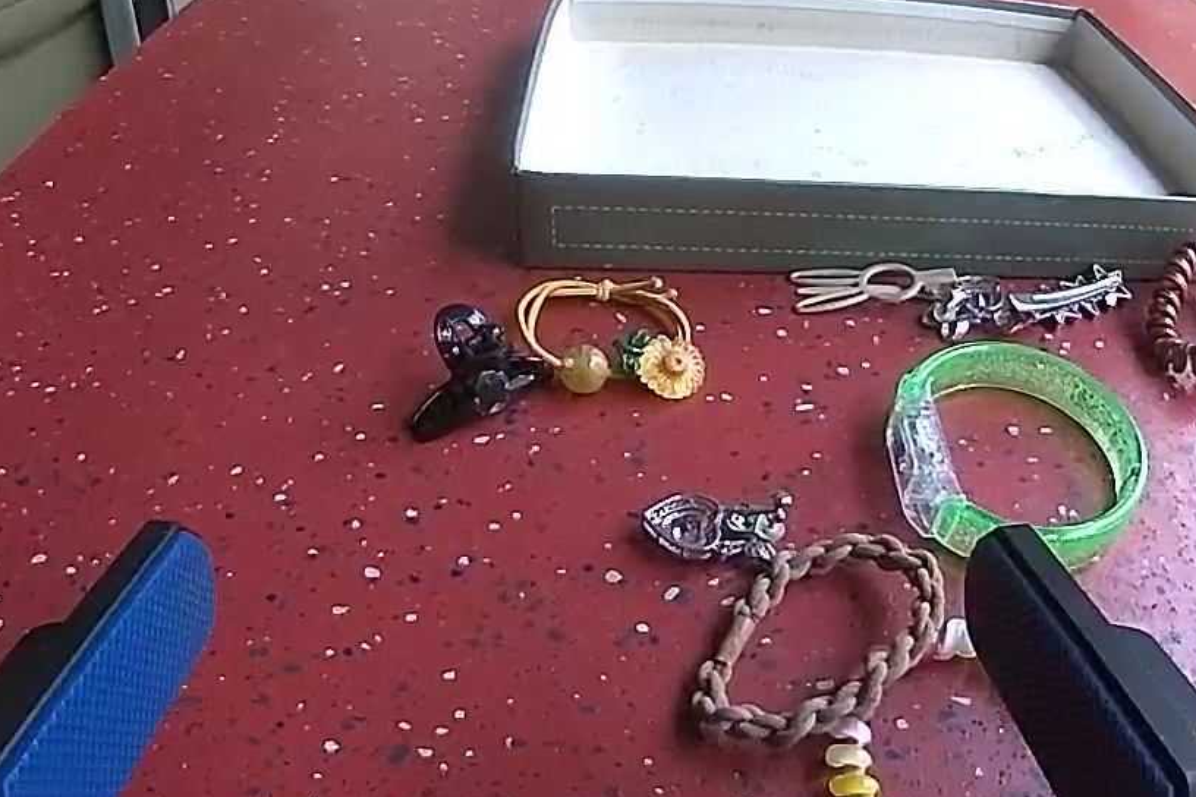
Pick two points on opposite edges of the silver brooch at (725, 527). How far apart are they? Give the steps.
True size: about 3.5 cm
Edges: (639, 529), (786, 527)
Size in pixels = sqrt((786 - 639)^2 + (529 - 527)^2) = 147 px
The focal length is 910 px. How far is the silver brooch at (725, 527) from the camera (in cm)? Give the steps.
Distance from the camera = focal length * true size / size in pixels = 910 * 3.5 / 147 = 21.7 cm
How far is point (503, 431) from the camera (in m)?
0.243
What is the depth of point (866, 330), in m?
0.277
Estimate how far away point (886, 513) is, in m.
0.216
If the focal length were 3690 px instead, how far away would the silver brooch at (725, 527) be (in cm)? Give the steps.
Distance from the camera = focal length * true size / size in pixels = 3690 * 3.5 / 147 = 87.9 cm
